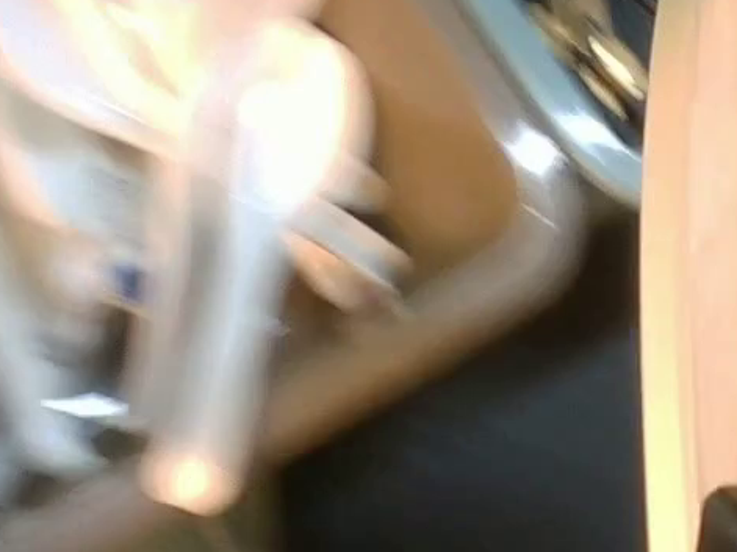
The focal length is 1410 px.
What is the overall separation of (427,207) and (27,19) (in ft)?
0.413

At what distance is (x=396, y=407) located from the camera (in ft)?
1.442

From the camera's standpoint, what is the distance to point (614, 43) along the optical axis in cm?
49.5

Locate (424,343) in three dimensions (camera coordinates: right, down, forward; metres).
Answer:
(0.015, 0.018, 0.374)

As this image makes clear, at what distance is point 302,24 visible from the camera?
41.5 cm

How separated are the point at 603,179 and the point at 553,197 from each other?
0.019m

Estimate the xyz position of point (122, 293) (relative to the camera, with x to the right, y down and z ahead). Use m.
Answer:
(-0.067, 0.005, 0.383)

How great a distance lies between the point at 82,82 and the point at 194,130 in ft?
0.111

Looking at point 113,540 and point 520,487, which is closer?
point 113,540

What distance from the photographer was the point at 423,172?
41.2 centimetres

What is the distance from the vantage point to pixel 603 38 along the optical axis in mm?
494

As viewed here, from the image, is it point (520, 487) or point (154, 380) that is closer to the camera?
point (154, 380)

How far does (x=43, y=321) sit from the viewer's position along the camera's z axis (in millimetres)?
384

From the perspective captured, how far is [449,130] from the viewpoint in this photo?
40.0 cm

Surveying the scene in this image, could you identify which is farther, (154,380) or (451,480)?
(451,480)

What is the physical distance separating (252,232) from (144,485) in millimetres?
81

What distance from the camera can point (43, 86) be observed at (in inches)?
14.85

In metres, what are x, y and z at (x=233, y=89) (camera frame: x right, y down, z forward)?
(-0.038, -0.052, 0.391)

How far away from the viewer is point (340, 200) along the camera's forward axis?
42.3 centimetres

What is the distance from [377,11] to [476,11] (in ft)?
0.093

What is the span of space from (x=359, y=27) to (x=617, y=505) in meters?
0.170
